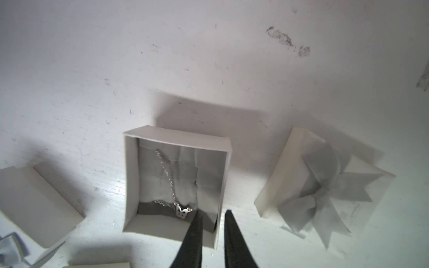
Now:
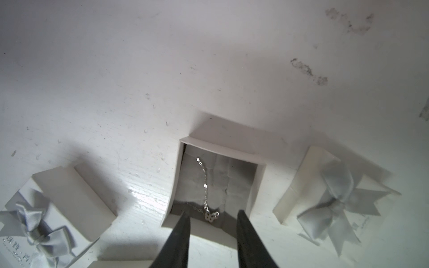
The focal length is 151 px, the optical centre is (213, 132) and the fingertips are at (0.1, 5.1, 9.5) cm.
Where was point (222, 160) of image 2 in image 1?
[187, 149]
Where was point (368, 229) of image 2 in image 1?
[359, 217]
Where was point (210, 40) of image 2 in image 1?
[173, 12]
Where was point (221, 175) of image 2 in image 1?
[187, 166]
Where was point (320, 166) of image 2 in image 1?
[303, 149]
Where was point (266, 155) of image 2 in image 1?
[242, 139]
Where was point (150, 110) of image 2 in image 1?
[110, 98]
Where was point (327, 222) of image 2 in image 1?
[312, 213]
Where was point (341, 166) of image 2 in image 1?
[327, 148]
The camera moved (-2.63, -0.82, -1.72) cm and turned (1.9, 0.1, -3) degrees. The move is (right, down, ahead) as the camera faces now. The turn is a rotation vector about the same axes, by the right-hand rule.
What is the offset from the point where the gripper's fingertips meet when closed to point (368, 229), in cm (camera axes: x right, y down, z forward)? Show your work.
Match in image 1: (359, 217)
Lens distortion: small
Corrected for the turn = (359, 217) rotated by (-1.9, -0.1, 3) degrees = (357, 231)
Parallax in x = 357 - 368 = -11 px
Pixels from centre = 357 - 213 = 144 px
Depth = (focal length * move right - pixels from centre * move ahead) / parallax = (151 * (-2.63) - 144 * (-1.72)) / (-11) = (-397.13 - (-247.68)) / (-11) = -149.45 / (-11) = 13.6 cm
Right of the camera ≈ 14.1 cm
Down from the camera ≈ 8.2 cm
From the fingertips = (right, down, depth) - fingertips = (14.1, 8.2, 13.6) - (0.1, 5.1, 9.5) = (14.0, 3.1, 4.1) cm
Would the fingertips close on that exact spot? no
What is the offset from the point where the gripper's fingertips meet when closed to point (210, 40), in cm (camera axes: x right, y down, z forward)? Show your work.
Match in image 1: (173, 12)
Lens distortion: small
Corrected for the turn = (173, 12) rotated by (-1.9, -0.1, 3) degrees = (180, 18)
Parallax in x = 180 - 210 = -30 px
Pixels from centre = 180 - 213 = -33 px
Depth = (focal length * move right - pixels from centre * move ahead) / parallax = (151 * (-2.63) - (-33) * (-1.72)) / (-30) = (-397.13 - 56.76) / (-30) = -453.89 / (-30) = 15.1 cm
Right of the camera ≈ -0.3 cm
Down from the camera ≈ -8.5 cm
From the fingertips = (right, down, depth) - fingertips = (-0.3, -8.5, 15.1) - (0.1, 5.1, 9.5) = (-0.4, -13.6, 5.6) cm
Would the fingertips close on that exact spot? no
